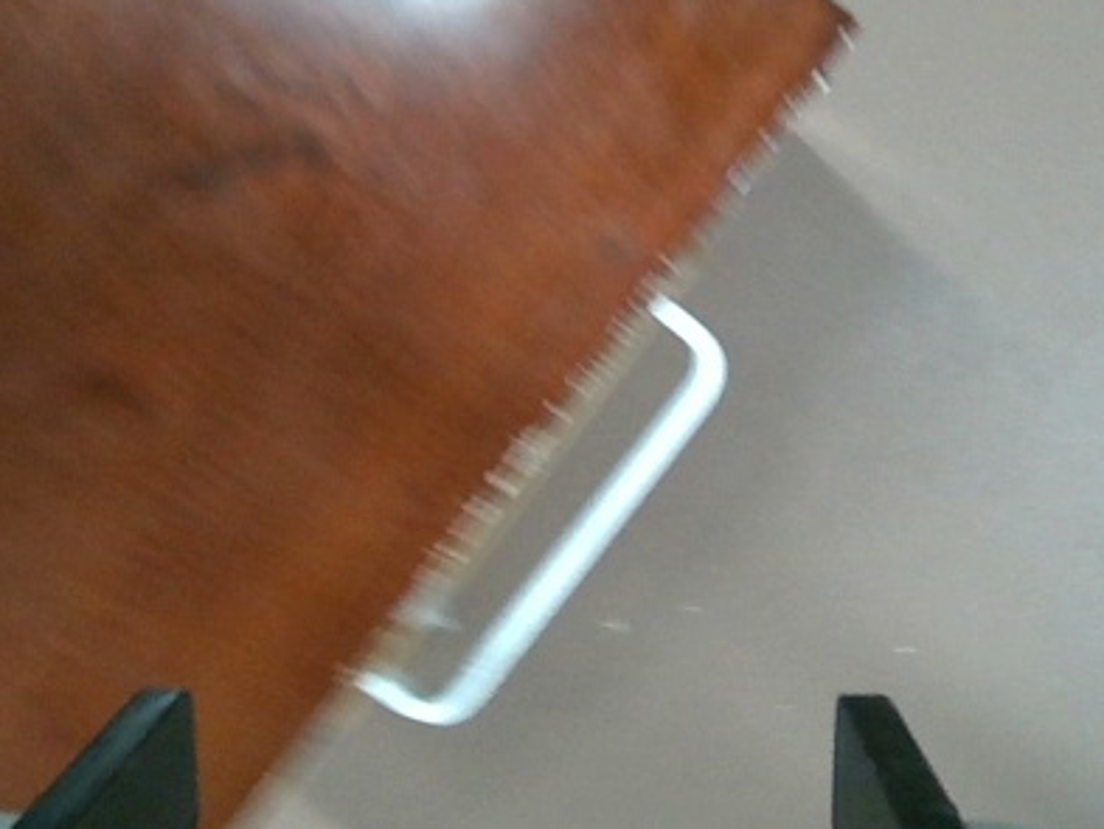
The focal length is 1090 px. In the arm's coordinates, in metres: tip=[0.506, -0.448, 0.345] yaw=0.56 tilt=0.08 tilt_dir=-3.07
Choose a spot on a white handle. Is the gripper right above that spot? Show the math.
White handle: pixel (476, 675)
Where the gripper would land: (612, 431)
Error right in the picture ≈ -0.042 m
Error up in the picture ≈ -0.066 m
Picture right, in the arm's axes = (cos(yaw), sin(yaw)) = (cos(0.56), sin(0.56)) = (0.847, 0.531)
Picture up, in the arm's axes = (-sin(yaw), cos(yaw)) = (-0.531, 0.847)
Move = error right × picture right + error up × picture up = -0.042 × (0.847, 0.531) + (-0.066) × (-0.531, 0.847) = (-0.001, -0.078) m
New position = tip + move = (0.506, -0.448) + (-0.001, -0.078) = (0.505, -0.526) m
Distance to move = √((-0.001)² + (-0.078)²) = 0.078 m
Lined up (within 0.02 m)? 0.078 ≥ 0.02, so no
